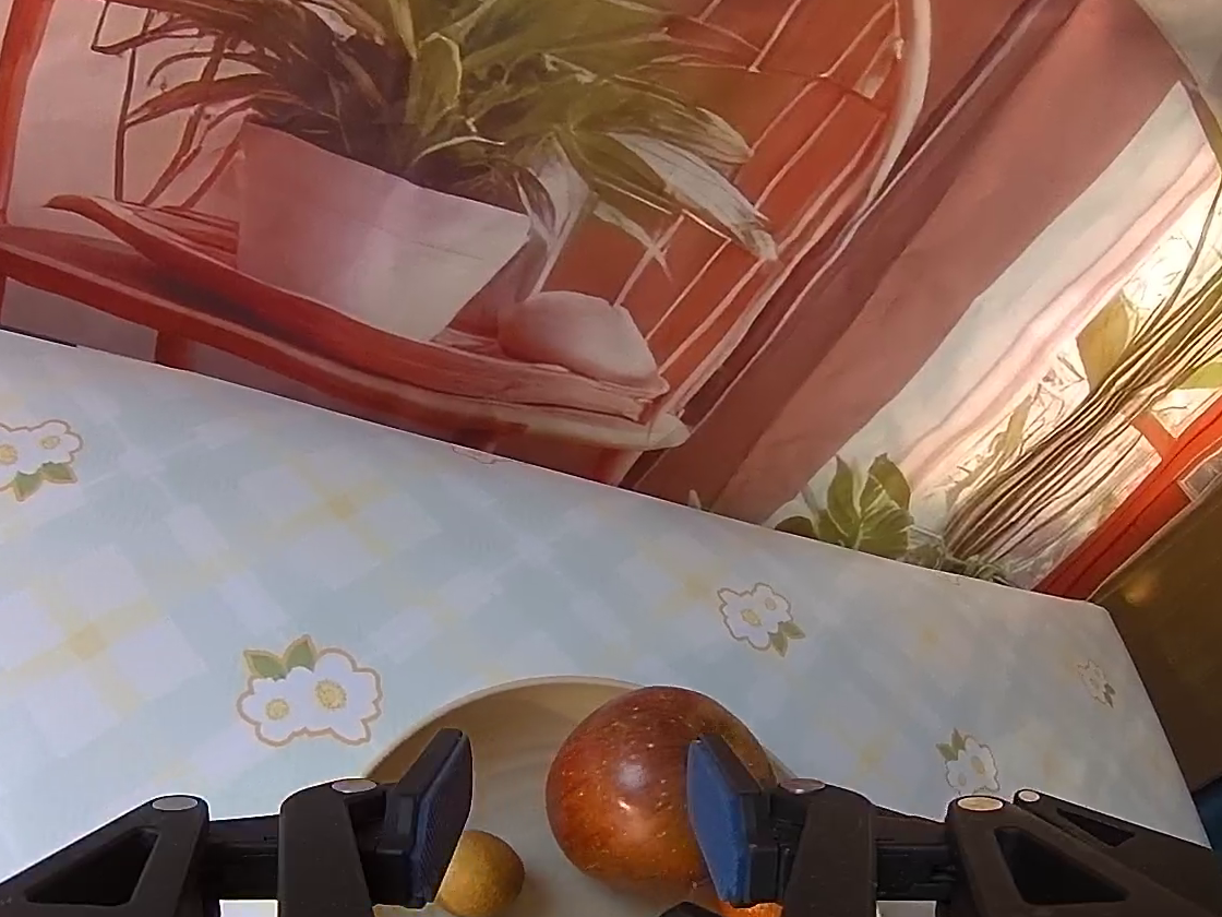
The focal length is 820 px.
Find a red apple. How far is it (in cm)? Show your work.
Location: (619, 775)
Edge pixels: (588, 875), (710, 699)
Size in pixels = sqrt((710 - 588)**2 + (875 - 699)**2) = 214 px
Real size ~ 6.0 cm
Depth = focal length * real size / size in pixels = 820 * 6.0 / 214 = 23.0 cm
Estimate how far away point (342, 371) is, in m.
0.407
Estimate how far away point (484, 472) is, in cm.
34.7
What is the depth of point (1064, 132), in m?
0.325
